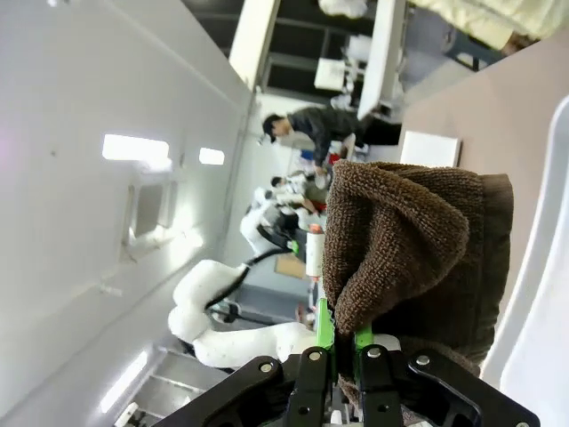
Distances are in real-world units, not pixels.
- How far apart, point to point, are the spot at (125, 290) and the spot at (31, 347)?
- The segment joining the spot at (125, 290) and the spot at (31, 347) has a length of 1.28 m.
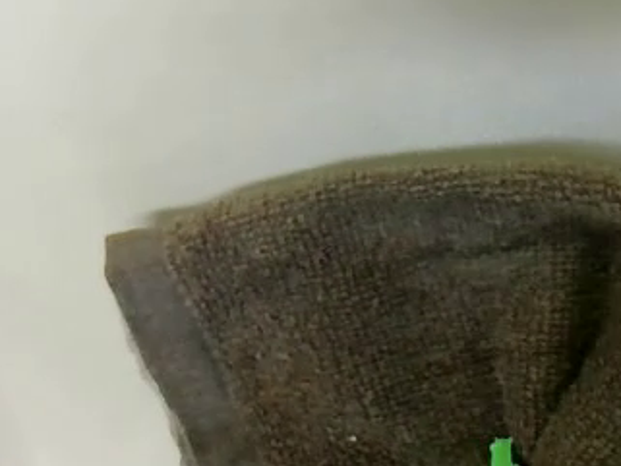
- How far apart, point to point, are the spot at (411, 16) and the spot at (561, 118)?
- The segment joining the spot at (411, 16) and the spot at (561, 118) has a length of 0.04 m.
